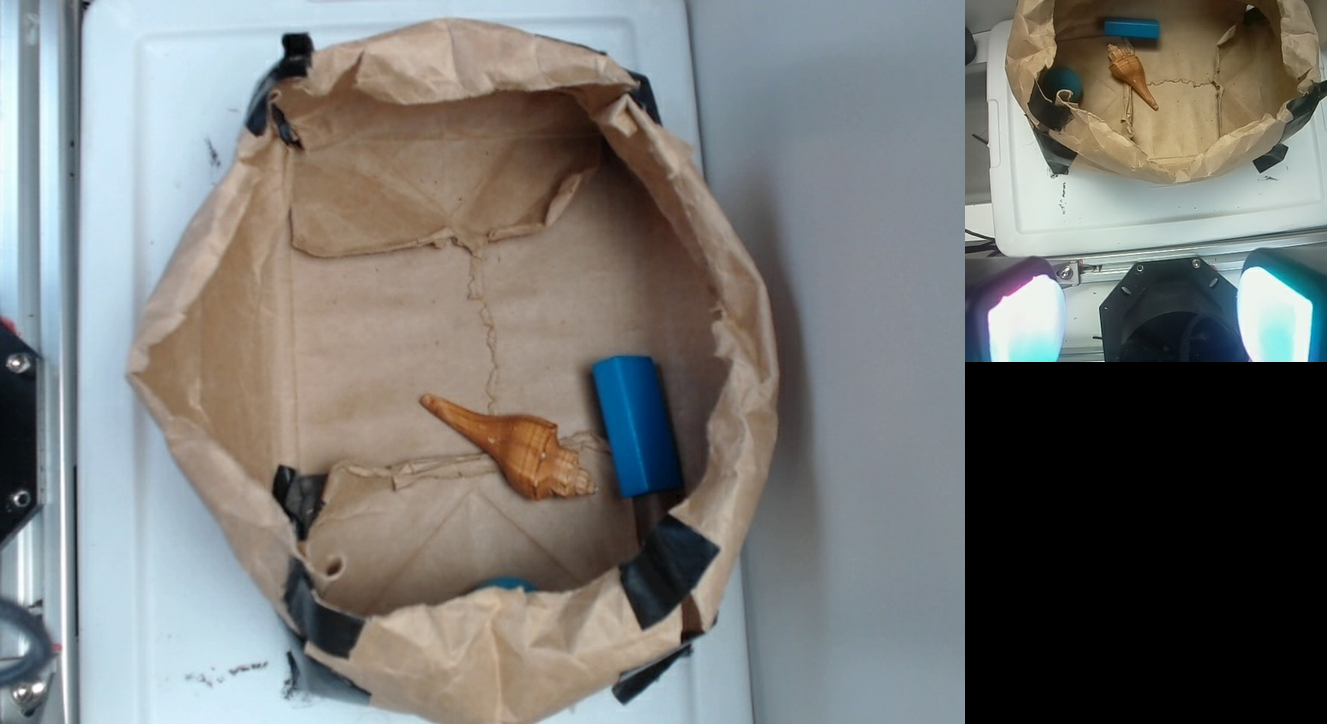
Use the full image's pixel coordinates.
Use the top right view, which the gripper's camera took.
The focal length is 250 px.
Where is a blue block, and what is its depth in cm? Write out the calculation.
Location: (1132, 28)
Opposite edges: (1103, 26), (1160, 30)
Span in the image = √((1160 - 1103)² + (30 - 26)²) = 57 px
Real span ≈ 6.3 cm
Depth = focal length × real span / span in the image = 250 × 6.3 / 57 = 27.6 cm
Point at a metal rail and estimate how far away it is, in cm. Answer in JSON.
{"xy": [1229, 253], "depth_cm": 27.9}
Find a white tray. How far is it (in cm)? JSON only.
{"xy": [1161, 212], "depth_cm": 28.3}
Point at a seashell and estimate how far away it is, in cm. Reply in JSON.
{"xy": [1129, 72], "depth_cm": 26.8}
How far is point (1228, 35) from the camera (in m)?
0.270
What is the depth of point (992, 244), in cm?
29.1
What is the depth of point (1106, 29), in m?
0.269
